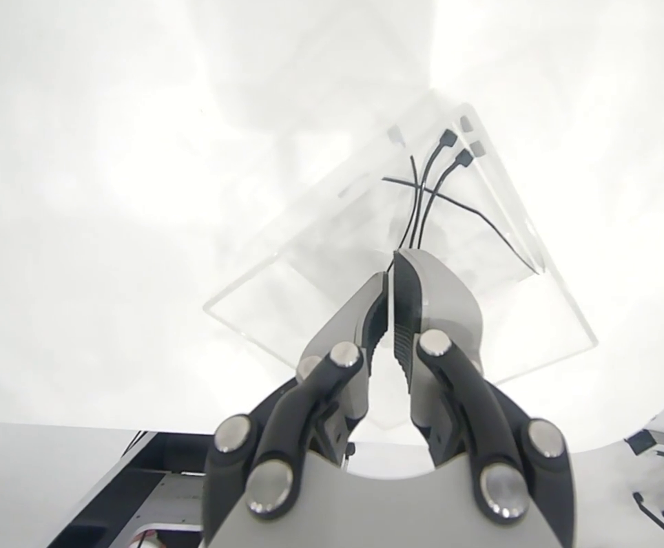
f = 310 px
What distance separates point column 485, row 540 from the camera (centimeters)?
Somewhere near 4.8 centimeters.
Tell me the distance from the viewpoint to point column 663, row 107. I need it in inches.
It's 3.2 inches away.
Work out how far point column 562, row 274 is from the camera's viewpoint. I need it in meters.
Its depth is about 0.124 meters.
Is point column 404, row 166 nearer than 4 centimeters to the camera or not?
No.
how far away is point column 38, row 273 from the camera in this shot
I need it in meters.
Its depth is about 0.165 meters.
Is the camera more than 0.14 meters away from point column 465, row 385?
No.
